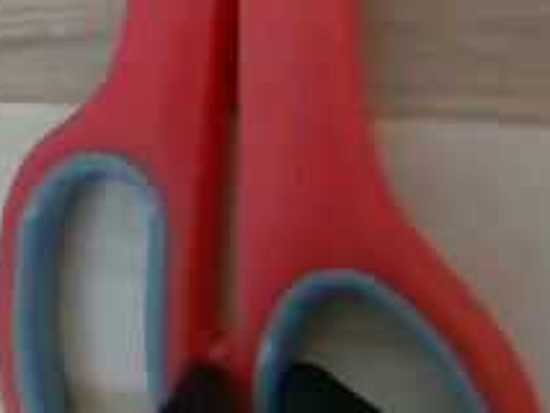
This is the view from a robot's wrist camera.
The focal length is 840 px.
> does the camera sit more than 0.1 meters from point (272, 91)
No.
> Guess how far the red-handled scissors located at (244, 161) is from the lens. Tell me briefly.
It's roughly 0.089 meters from the lens.
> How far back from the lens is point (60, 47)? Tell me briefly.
It's roughly 0.093 meters from the lens.
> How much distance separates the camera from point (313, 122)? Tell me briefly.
It's roughly 0.085 meters from the lens.
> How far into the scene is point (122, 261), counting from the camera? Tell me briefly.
Roughly 0.097 meters from the viewpoint.
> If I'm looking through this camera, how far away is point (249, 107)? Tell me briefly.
It's roughly 0.088 meters from the lens.
